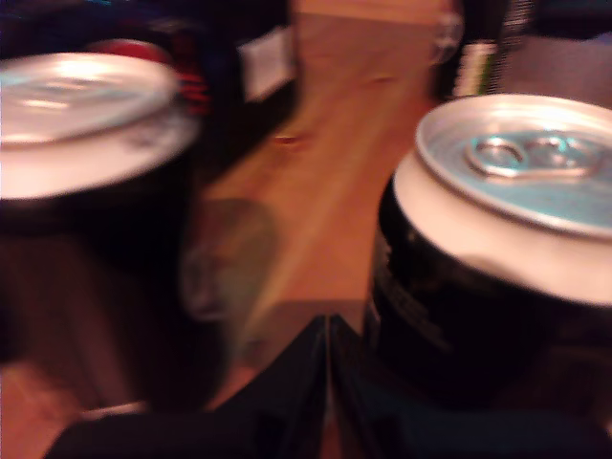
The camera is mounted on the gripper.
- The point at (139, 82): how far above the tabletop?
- 11.4 cm
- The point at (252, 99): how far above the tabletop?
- 3.9 cm
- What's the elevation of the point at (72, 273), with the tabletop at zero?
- 8.2 cm
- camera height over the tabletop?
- 15.2 cm
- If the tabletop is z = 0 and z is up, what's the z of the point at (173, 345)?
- 4.6 cm
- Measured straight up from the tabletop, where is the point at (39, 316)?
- 6.6 cm
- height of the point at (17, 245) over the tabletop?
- 9.1 cm
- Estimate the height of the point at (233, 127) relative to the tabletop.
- 2.9 cm
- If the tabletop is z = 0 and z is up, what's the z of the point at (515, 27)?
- 7.2 cm
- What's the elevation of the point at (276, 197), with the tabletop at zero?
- 0.0 cm
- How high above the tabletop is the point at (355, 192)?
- 0.0 cm
